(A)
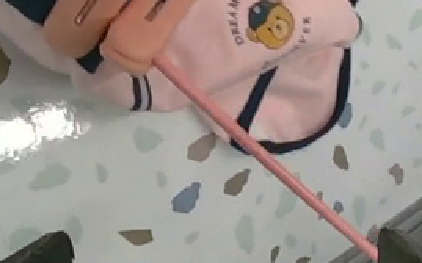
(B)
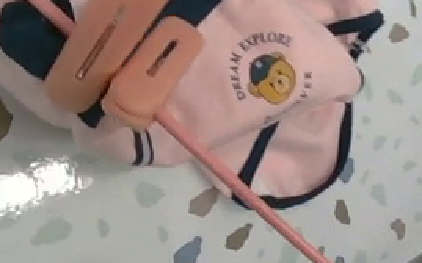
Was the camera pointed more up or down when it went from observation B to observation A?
down

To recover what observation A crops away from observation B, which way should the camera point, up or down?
up

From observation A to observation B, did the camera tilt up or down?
up

